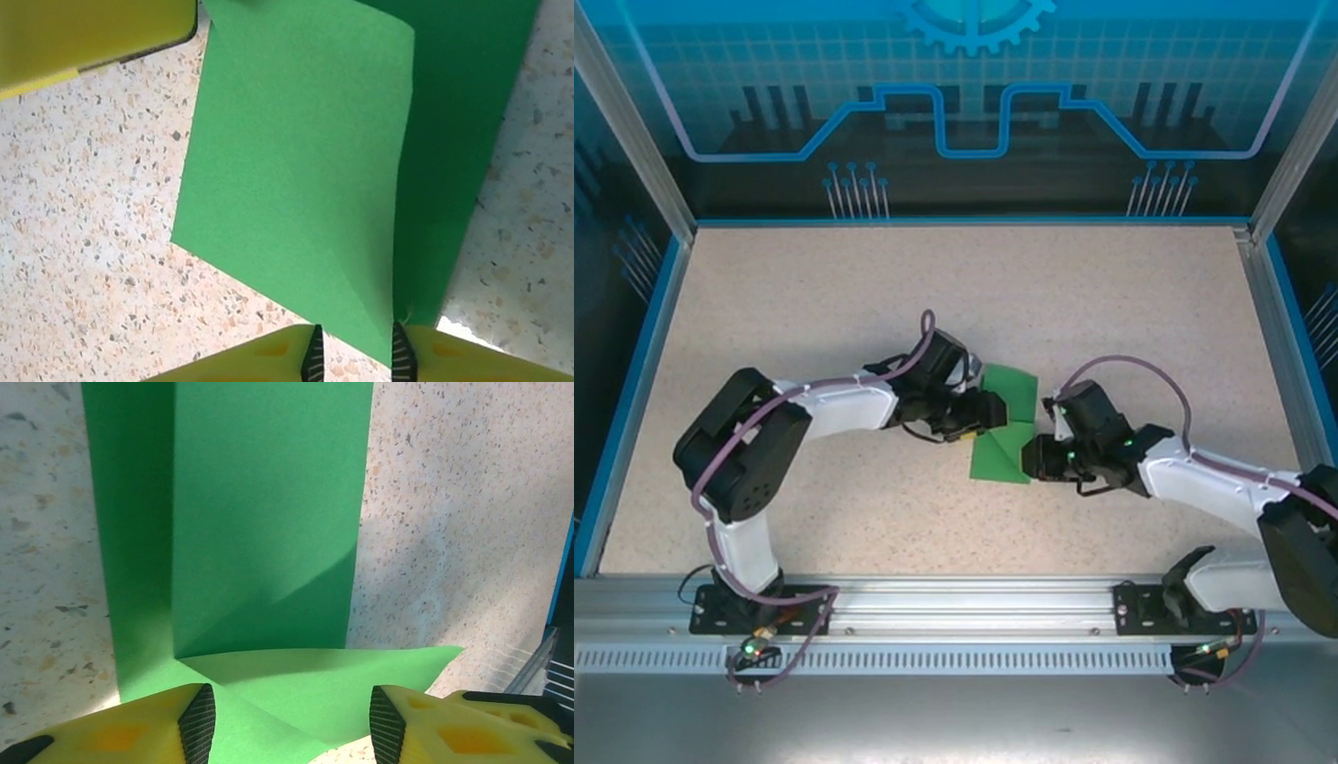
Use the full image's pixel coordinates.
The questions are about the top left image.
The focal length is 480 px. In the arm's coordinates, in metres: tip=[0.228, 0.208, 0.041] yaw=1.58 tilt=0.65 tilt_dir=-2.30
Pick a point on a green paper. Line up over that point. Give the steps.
Green paper: pixel (447, 56)
Going straight down, the gripper lands at: (422, 301)
Error right in the picture ≈ 0.008 m
Error up in the picture ≈ 0.061 m
Picture right, in the arm's axes = (cos(yaw), sin(yaw)) = (cos(1.58), sin(1.58)) = (-0.009, 1.000)
Picture up, in the arm's axes = (-sin(yaw), cos(yaw)) = (-1.000, -0.009)
Move = error right * picture right + error up * picture up = 0.008 * (-0.009, 1.000) + 0.061 * (-1.000, -0.009) = (-0.061, 0.007) m
Target = tip + move = (0.228, 0.208) + (-0.061, 0.007) = (0.167, 0.215) m
Distance to move = sqrt((-0.061)^2 + 0.007^2) = 0.061 m
Lined up before moving (within 0.02 m)? 0.061 >= 0.02, so no
